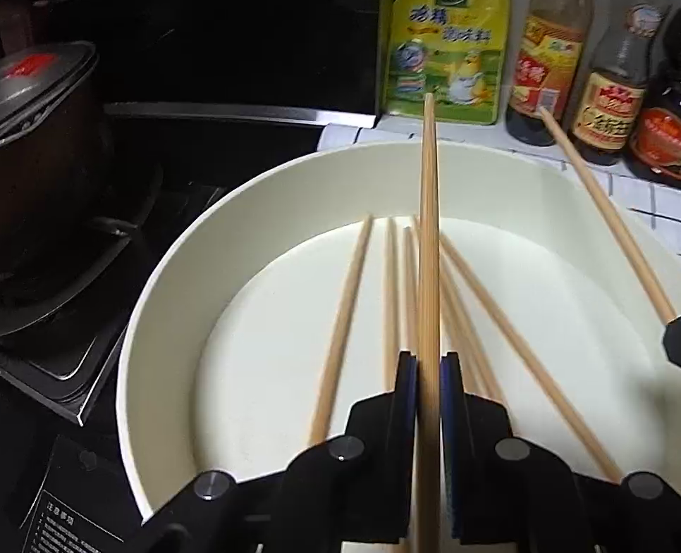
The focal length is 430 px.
In this image, the depth of the surface at (157, 370) is roughly 0.186m.
The surface at (617, 401) appears at a camera distance of 0.193m.
Taking depth into account, the surface at (283, 274) and the surface at (617, 401) are 0.209m apart.
In camera coordinates, the surface at (588, 253) has a depth of 0.244m.
